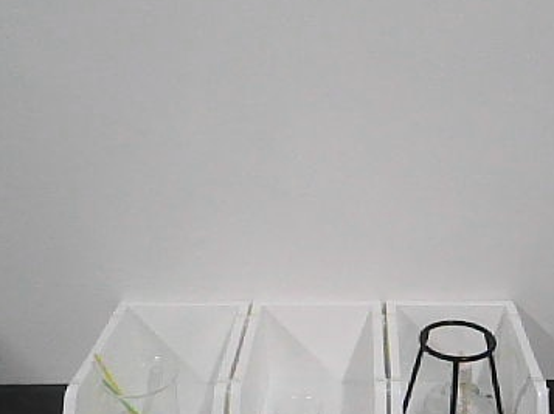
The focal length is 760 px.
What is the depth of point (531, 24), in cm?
79.1
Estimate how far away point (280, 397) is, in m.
0.927
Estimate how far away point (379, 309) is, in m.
0.909
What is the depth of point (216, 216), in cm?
86.9
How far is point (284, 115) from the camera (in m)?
0.825
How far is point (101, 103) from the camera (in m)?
0.821
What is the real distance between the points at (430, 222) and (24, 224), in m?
0.468
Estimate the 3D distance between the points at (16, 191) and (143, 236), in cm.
14.9
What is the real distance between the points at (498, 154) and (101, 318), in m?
0.508
